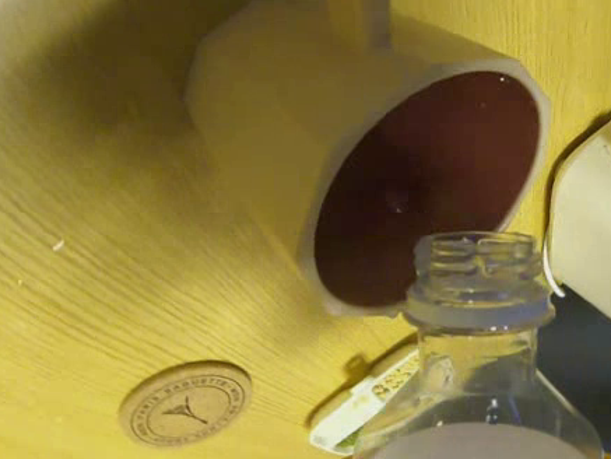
what is distance between the point at (x=161, y=158) and the point at (x=197, y=55)
[a] 1in
[b] 2in
[c] 3in
b
How far away from the viewer does the point at (x=104, y=363) sit?
[a] 3in
[b] 2in
[c] 9in
[d] 6in
c
The point at (x=161, y=158) or the point at (x=197, y=55), farther from camera?
[a] the point at (x=197, y=55)
[b] the point at (x=161, y=158)
b
